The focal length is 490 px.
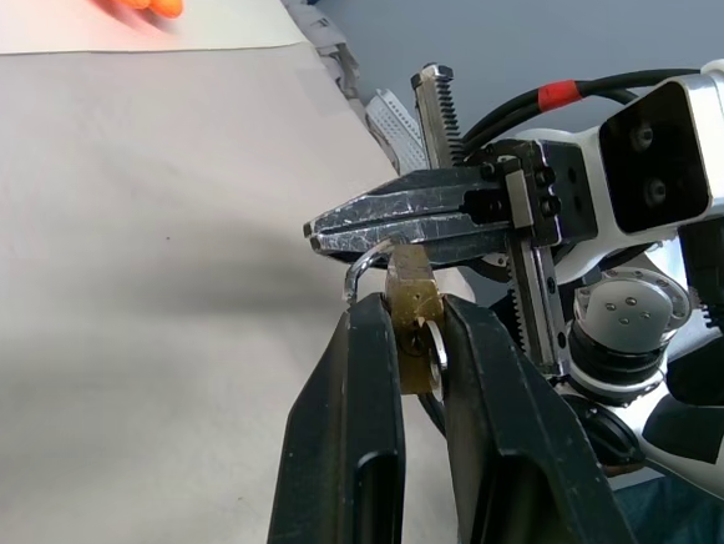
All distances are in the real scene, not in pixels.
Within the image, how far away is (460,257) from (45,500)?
150mm

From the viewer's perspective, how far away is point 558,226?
15.5 centimetres

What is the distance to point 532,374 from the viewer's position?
7.1 cm

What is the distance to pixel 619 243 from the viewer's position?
17.1 cm

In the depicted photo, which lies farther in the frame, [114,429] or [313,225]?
[114,429]

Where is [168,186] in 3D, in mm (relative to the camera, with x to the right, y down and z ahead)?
(-105, -47, 268)

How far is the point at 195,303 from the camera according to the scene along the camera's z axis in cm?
24.1

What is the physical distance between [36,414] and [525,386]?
160mm

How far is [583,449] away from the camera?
6.2cm

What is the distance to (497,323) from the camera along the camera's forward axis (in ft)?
0.28

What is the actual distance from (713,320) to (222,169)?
27.6 centimetres

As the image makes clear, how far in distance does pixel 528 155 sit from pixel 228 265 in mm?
179

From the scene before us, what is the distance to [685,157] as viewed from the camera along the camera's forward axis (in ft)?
0.44

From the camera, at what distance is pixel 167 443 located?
192mm

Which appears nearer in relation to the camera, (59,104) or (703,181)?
(703,181)

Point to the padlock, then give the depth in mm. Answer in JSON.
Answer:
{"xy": [408, 306], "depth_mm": 95}

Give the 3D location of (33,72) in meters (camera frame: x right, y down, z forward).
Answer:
(-0.153, -0.093, 0.228)

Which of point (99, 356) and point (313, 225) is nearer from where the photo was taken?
point (313, 225)
